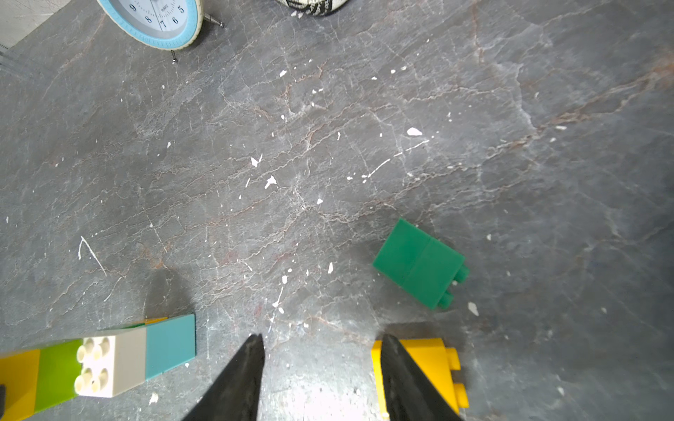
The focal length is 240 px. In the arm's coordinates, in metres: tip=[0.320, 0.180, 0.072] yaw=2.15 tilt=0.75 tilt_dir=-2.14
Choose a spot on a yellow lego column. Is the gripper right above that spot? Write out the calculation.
Yellow lego column: at (436, 358)
Going straight down, the gripper lands at: (359, 315)
Error right in the picture ≈ 0.043 m
Error up in the picture ≈ -0.013 m
Picture right, in the arm's axes = (cos(yaw), sin(yaw)) = (cos(2.15), sin(2.15)) = (-0.547, 0.837)
Picture up, in the arm's axes = (-sin(yaw), cos(yaw)) = (-0.837, -0.547)
Move = error right × picture right + error up × picture up = 0.043 × (-0.547, 0.837) + (-0.013) × (-0.837, -0.547) = (-0.013, 0.043) m
New position = tip + move = (0.320, 0.180) + (-0.013, 0.043) = (0.307, 0.223) m
Distance to move = √((-0.013)² + 0.043²) = 0.045 m
Lined up (within 0.02 m)? 0.045 ≥ 0.02, so no
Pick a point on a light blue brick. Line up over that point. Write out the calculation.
Light blue brick: at (171, 335)
Going straight down, the gripper lands at: (359, 315)
Error right in the picture ≈ -0.137 m
Error up in the picture ≈ -0.019 m
Picture right, in the arm's axes = (cos(yaw), sin(yaw)) = (cos(2.15), sin(2.15)) = (-0.547, 0.837)
Picture up, in the arm's axes = (-sin(yaw), cos(yaw)) = (-0.837, -0.547)
Move = error right × picture right + error up × picture up = -0.137 × (-0.547, 0.837) + (-0.019) × (-0.837, -0.547) = (0.091, -0.104) m
New position = tip + move = (0.320, 0.180) + (0.091, -0.104) = (0.411, 0.076) m
Distance to move = √(0.091² + (-0.104)²) = 0.138 m
Lined up before the move (within 0.02 m)? 0.138 ≥ 0.02, so no
